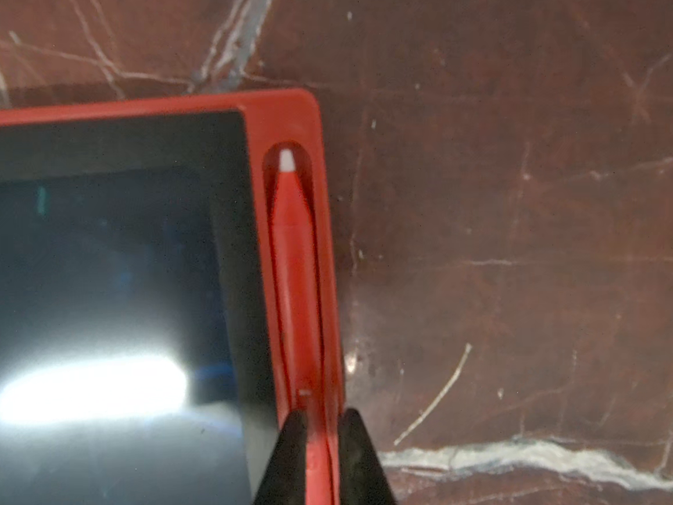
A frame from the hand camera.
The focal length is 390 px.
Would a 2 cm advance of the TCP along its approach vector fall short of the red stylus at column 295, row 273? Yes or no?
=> No
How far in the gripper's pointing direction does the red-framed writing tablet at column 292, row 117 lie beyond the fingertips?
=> ~1.6 cm
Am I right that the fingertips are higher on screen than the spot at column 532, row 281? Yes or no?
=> No
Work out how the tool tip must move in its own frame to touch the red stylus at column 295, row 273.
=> 0.6 cm left, then 3.7 cm up, then 0.9 cm forward
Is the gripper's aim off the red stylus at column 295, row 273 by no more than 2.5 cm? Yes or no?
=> No
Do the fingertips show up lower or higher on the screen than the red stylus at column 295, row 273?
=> Lower
